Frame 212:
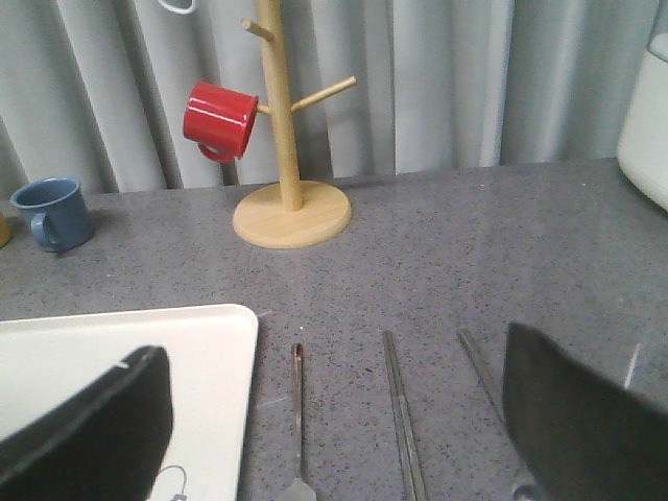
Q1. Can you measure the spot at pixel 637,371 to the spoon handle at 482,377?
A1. About 0.121 m

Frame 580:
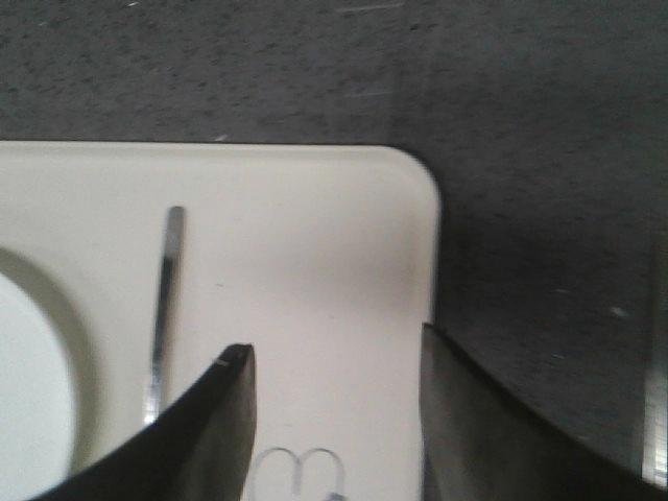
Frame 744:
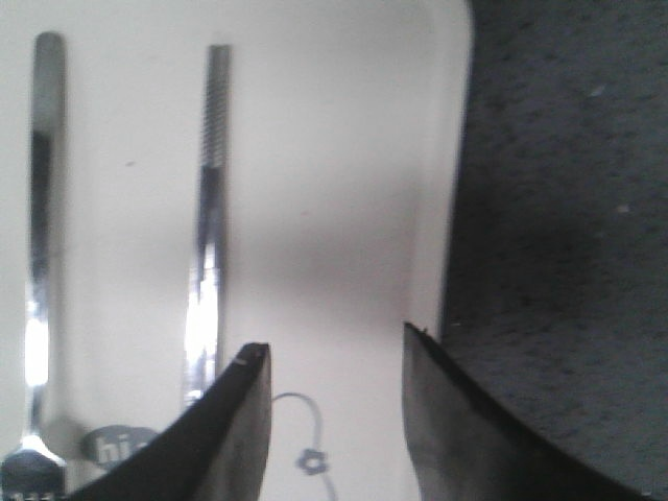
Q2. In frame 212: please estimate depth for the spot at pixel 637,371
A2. About 0.412 m

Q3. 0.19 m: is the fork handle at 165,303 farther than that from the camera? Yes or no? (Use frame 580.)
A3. Yes

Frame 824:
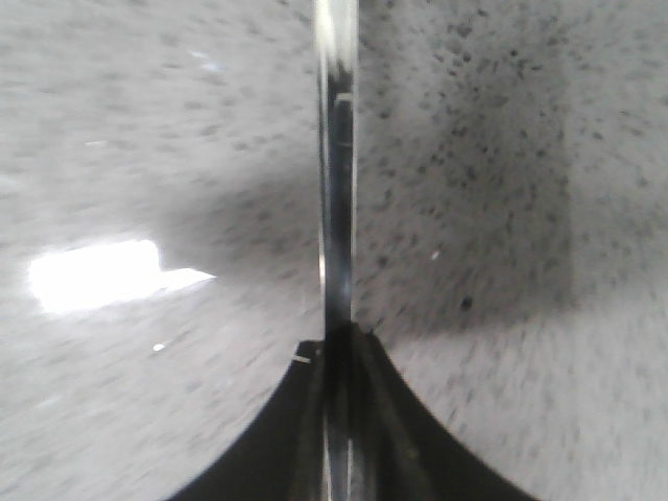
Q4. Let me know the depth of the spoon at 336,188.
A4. About 0.126 m

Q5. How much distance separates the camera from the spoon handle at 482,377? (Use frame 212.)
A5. About 0.415 m

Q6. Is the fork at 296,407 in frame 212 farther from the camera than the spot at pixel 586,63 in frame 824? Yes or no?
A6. Yes

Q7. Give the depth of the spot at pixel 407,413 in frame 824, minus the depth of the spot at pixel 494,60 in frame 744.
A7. -0.103 m

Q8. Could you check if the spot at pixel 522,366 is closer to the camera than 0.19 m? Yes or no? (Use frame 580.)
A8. No

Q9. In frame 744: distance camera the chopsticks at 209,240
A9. About 0.185 m

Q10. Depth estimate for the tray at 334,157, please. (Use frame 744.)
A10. About 0.184 m

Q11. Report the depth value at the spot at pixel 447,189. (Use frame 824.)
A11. About 0.137 m

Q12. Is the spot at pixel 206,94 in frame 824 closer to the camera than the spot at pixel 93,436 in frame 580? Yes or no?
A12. Yes

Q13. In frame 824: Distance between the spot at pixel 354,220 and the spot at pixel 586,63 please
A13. About 0.070 m

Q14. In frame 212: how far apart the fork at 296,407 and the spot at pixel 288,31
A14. About 0.458 m

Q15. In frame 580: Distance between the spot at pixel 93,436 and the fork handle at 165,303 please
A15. About 0.078 m

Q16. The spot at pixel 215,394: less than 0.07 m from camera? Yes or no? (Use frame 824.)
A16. No

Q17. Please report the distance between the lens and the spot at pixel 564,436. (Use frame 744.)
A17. About 0.202 m

